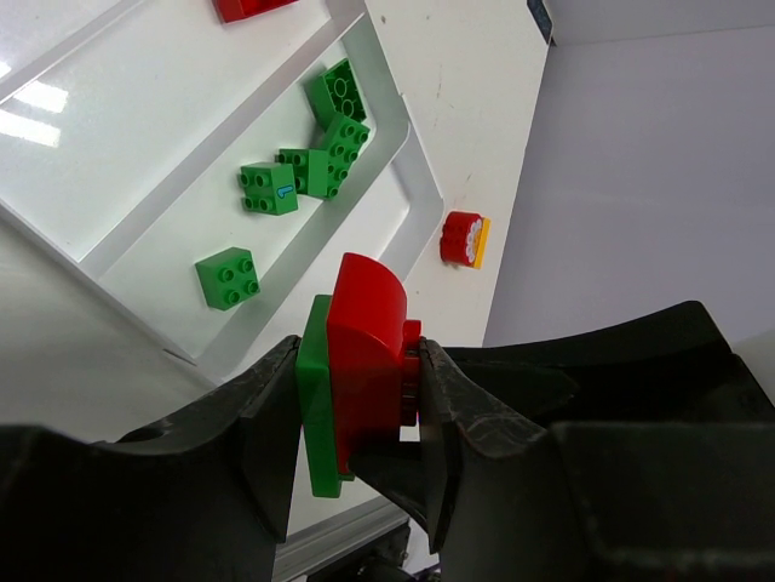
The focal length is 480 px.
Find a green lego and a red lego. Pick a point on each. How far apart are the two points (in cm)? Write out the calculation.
Green lego: at (227, 273), depth ≈ 30.7 cm
Red lego: at (372, 340), depth ≈ 11.8 cm
Gap across the image ≈ 10.0 cm
Depth gap = 30.7 - 11.8 = 18.9 cm
Straight-line distance = √(gap across the image² + depth gap²) = √(10.0² + 18.9²) = 21.4 cm
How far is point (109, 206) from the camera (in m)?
0.260
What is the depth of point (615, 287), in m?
0.700
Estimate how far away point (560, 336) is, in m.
0.736
